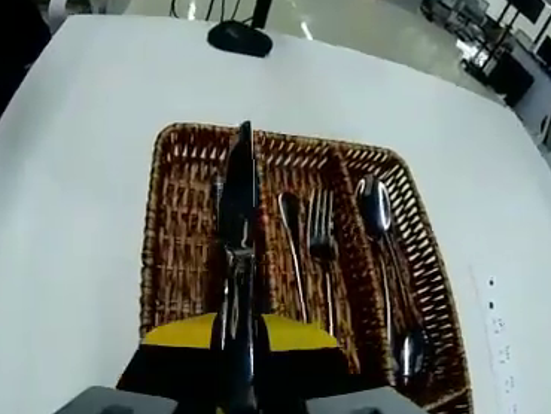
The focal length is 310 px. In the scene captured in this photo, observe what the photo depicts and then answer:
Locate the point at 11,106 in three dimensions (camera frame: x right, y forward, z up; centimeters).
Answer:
(-31.2, 26.4, 11.6)

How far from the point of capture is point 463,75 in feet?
10.63

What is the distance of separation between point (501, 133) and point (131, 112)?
0.80 metres

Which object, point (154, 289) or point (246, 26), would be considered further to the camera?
point (246, 26)

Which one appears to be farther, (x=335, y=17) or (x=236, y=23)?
(x=335, y=17)

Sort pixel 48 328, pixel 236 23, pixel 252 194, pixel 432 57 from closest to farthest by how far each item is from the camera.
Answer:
pixel 252 194
pixel 48 328
pixel 236 23
pixel 432 57

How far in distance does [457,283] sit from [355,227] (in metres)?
0.18

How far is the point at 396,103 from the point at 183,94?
1.168 ft

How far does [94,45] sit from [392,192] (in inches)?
17.64

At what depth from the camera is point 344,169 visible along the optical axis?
289 mm

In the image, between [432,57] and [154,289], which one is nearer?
[154,289]

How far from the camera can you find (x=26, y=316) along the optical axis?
0.18 metres

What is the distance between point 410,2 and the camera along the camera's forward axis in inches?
155.96

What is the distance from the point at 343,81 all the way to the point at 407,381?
0.43 m

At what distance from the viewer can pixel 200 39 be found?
431 millimetres

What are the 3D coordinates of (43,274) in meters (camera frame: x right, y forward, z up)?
(-0.183, 0.200, -0.060)

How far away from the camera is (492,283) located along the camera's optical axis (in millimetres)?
345

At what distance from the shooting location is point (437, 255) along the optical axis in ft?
0.89

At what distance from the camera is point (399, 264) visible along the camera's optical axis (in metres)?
0.30

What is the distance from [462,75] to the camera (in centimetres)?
322.3

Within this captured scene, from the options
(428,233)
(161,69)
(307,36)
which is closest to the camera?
(428,233)

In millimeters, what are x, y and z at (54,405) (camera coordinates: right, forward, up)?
(-152, 153, -152)

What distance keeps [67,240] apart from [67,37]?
348mm
